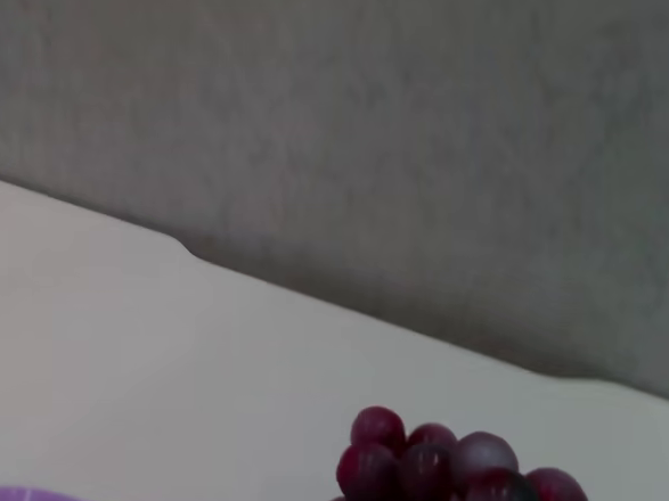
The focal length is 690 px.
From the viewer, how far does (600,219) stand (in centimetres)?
48.8

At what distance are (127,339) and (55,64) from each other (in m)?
0.313

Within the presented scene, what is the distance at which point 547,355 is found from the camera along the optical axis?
21.59 inches

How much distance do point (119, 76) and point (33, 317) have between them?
242 mm

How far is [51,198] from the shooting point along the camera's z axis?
714mm

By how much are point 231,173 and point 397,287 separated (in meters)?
0.180

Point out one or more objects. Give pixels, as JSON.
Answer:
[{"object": "grape", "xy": [454, 473]}]

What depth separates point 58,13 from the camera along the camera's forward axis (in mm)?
643

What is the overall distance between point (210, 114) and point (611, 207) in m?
0.340

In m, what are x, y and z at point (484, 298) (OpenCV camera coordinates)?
(0.121, 0.039, 0.552)

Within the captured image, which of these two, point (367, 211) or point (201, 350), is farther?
point (367, 211)

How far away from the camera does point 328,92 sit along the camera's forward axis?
0.550 metres

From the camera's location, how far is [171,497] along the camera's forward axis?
375mm

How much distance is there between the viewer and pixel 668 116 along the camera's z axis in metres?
0.446

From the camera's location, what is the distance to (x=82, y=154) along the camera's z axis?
69.2 centimetres

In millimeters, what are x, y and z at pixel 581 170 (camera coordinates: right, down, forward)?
(173, -56, 482)

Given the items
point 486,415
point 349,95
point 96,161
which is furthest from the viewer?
point 96,161

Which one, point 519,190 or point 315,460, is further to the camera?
point 519,190
